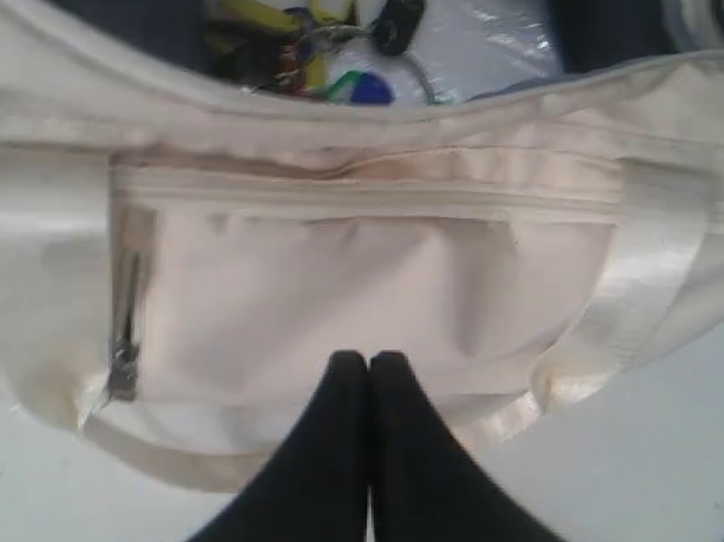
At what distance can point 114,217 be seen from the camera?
0.738ft

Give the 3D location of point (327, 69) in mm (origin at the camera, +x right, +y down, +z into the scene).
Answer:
(-18, -108, 357)

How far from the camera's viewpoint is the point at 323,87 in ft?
1.16

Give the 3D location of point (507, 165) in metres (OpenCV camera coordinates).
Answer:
(0.061, -0.045, 0.285)

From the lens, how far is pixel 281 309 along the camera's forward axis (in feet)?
0.89

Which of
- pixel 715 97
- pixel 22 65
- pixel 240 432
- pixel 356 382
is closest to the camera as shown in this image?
pixel 356 382

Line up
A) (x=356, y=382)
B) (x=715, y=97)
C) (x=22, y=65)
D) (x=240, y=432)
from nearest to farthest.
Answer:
1. (x=356, y=382)
2. (x=22, y=65)
3. (x=715, y=97)
4. (x=240, y=432)

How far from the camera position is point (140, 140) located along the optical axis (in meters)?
0.22

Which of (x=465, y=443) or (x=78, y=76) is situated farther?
(x=465, y=443)

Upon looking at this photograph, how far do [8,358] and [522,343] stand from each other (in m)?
0.20

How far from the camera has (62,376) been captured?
280 millimetres

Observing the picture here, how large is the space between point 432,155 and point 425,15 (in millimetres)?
155

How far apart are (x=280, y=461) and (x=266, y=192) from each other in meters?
0.17

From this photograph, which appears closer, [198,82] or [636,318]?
[198,82]

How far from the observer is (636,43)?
370mm

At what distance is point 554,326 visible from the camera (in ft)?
0.97

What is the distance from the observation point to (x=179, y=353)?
11.08 inches

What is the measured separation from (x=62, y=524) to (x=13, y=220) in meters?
0.18

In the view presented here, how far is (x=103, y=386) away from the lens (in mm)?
293

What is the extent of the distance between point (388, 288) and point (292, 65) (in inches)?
5.56

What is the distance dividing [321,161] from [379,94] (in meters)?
0.13

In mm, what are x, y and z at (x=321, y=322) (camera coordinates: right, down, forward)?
(-16, 21, 278)

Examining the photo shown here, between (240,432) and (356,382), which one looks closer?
(356,382)
